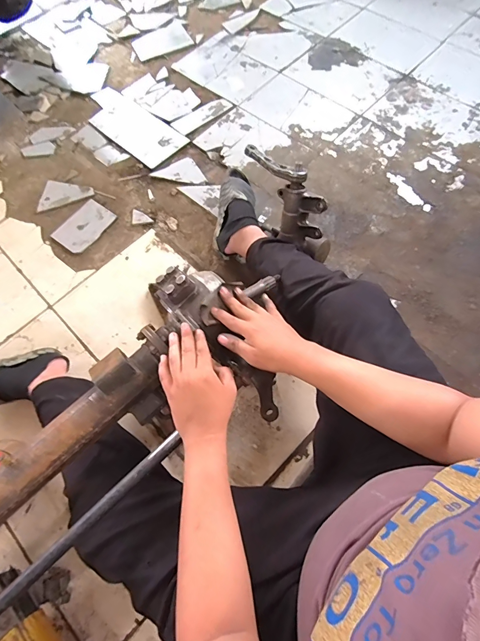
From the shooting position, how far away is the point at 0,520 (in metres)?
0.535

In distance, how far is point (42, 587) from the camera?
678 millimetres

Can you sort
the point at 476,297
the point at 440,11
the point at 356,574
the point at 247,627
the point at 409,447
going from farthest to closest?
the point at 440,11 > the point at 476,297 > the point at 409,447 > the point at 247,627 > the point at 356,574

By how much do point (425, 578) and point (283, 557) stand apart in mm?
263

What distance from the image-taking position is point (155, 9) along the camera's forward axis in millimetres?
1502

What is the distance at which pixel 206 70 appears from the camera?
4.411 feet

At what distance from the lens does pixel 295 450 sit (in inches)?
32.91

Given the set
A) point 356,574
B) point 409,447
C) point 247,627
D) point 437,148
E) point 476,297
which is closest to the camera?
point 356,574

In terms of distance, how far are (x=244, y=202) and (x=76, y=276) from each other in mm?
553

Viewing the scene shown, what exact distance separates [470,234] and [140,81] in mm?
1293

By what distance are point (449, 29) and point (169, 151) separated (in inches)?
47.04

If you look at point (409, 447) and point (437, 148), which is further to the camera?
point (437, 148)

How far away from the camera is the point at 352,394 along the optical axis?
506 millimetres

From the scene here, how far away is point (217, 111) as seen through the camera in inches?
50.60

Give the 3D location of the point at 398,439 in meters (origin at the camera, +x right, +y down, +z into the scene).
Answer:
(0.230, 0.172, 0.486)

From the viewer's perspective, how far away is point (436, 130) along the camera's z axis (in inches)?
46.32

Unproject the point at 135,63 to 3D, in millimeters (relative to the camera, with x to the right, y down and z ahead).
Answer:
(-411, -1010, 1376)

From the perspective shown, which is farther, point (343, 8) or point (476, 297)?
point (343, 8)

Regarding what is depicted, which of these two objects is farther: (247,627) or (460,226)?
(460,226)

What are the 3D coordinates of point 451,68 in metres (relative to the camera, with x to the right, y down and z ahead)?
(0.762, -0.906, 1.246)

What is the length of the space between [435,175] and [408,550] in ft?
3.865

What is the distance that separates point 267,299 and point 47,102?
1280 millimetres

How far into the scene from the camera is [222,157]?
1.219 metres
